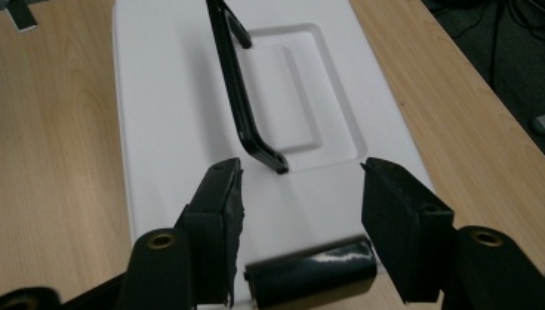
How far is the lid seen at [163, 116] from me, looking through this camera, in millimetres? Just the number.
196
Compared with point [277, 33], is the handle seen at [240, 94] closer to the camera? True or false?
true
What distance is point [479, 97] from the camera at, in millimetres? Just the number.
410
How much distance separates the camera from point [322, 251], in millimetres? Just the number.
172
